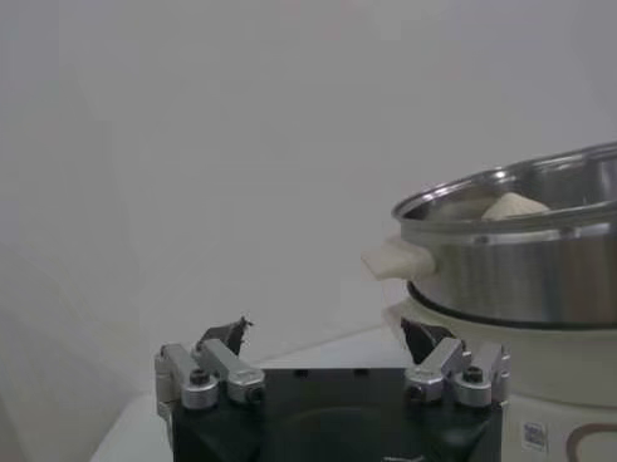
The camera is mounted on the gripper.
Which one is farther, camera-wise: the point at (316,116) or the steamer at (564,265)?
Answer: The point at (316,116) is deeper.
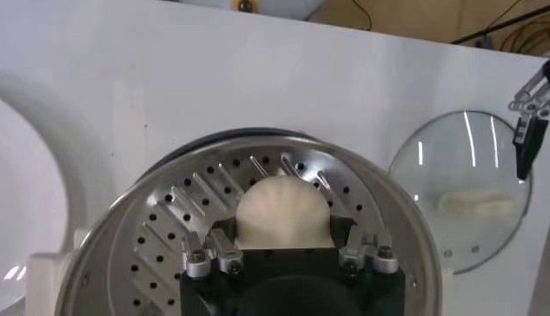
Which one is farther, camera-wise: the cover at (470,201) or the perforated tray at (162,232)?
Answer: The cover is deeper.
